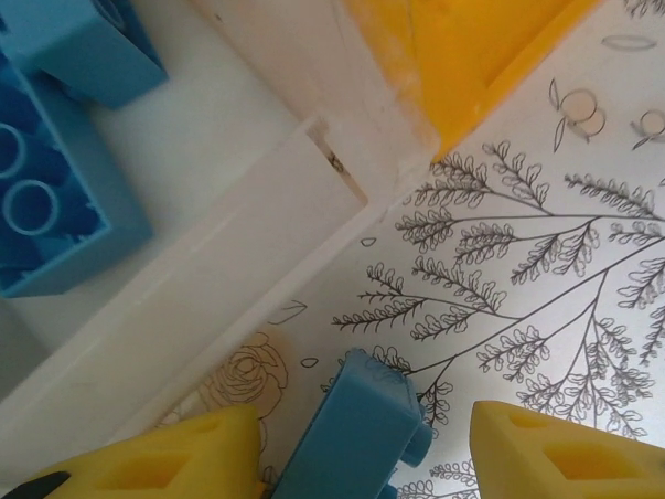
If a horizontal line swept down the image from its top edge, which would it touch first, the blue lego near column 366, row 427 or the blue brick near column 72, row 218?
Answer:
the blue brick
For an arm entering from the left edge of the camera's view, which of the blue brick near column 72, row 218 or the blue lego near column 366, row 427 is first in line?
Answer:
the blue brick
To find the white container near column 226, row 165 in a copy of this photo flipped top-to-bottom, should you look on the left or right?
Answer:
left
Sweeping your eyes across this photo in one direction, from which side, right or left, should you start so that the blue lego near column 366, row 427 is seen before the blue brick near column 72, row 218?
Answer:
right
Does a leftward nudge carry the white container near column 226, row 165 toward the centre or away from the centre of the image?
Answer:
away from the centre
If fog creeps into the image from the bottom edge, which of the blue brick near column 72, row 218 or the blue lego near column 366, row 427 is swallowed first?
Answer:
the blue lego
